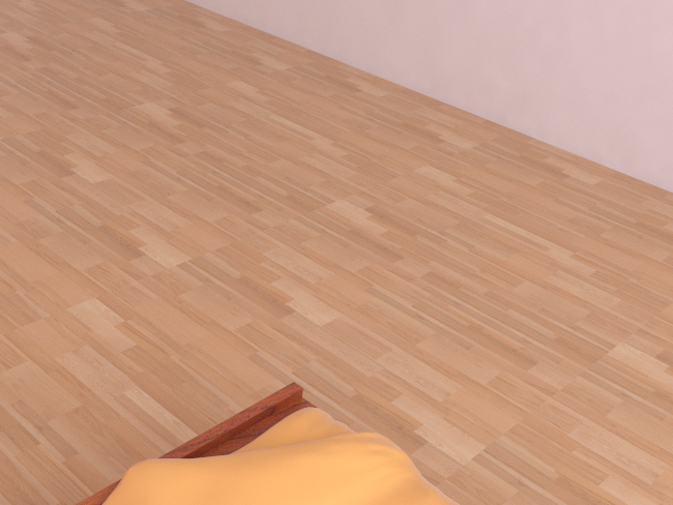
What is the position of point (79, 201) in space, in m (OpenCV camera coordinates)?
(-0.64, -0.13, 2.25)

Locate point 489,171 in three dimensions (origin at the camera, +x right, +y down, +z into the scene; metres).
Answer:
(0.44, -0.23, 2.66)

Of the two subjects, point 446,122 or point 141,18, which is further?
point 141,18

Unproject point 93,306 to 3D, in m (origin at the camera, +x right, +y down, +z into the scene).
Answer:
(-0.50, 0.11, 1.87)

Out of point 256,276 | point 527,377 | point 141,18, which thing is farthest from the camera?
point 141,18

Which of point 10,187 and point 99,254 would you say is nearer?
point 99,254

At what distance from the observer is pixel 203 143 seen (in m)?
2.63

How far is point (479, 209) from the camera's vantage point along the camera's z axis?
2.44 meters

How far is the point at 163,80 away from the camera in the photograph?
304 cm

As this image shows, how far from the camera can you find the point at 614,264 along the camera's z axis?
7.40 ft

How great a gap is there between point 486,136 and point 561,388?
4.15 feet

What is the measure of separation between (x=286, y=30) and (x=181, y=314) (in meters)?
1.91

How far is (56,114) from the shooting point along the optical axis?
2703mm

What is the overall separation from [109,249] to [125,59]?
1.30m

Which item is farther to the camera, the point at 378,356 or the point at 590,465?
the point at 378,356

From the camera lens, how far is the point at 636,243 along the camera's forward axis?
7.75 feet

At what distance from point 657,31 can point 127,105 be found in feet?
5.10

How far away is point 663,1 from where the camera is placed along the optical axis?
2.51 meters

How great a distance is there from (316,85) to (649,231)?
1.25m

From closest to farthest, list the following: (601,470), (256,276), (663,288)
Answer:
(601,470) → (256,276) → (663,288)

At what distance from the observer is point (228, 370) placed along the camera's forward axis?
1.74 meters

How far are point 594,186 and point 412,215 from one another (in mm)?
613

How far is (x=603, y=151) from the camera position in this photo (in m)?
2.77
